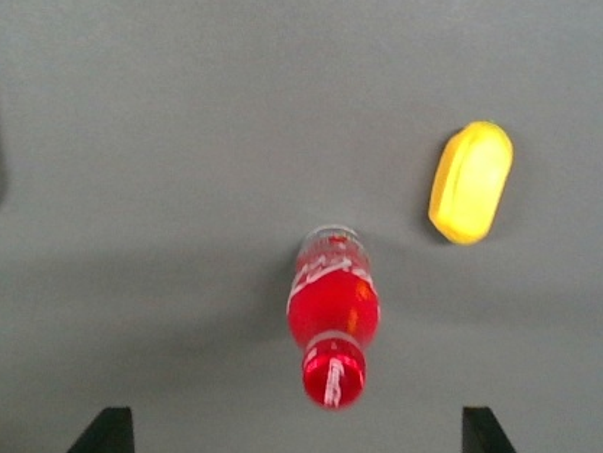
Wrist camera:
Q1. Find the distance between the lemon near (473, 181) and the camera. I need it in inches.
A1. 14.2 inches

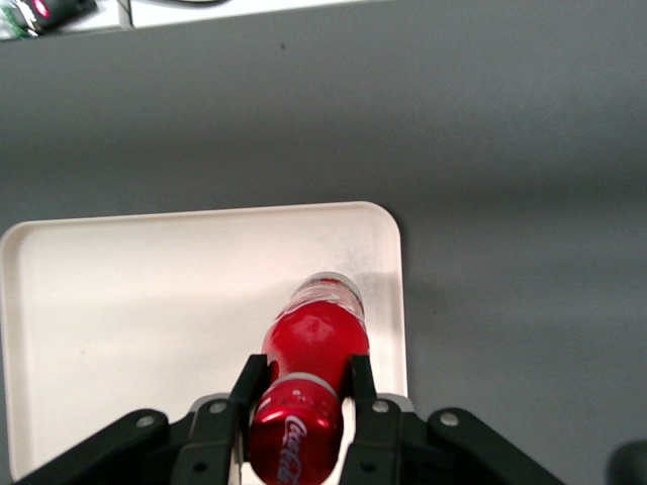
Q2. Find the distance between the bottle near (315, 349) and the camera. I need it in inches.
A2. 5.9 inches

